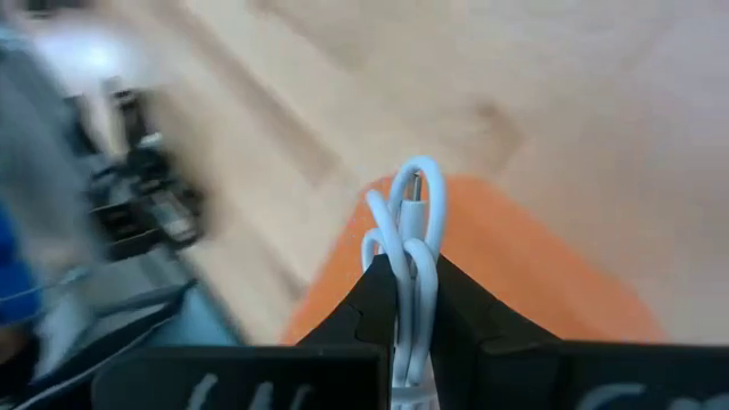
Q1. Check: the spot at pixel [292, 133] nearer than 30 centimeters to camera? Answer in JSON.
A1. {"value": true}

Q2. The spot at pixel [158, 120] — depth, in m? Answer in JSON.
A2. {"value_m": 0.308}

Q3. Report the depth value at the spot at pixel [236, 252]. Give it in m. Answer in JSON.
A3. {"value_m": 0.288}

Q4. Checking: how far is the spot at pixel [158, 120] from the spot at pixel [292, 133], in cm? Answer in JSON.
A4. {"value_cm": 15.2}

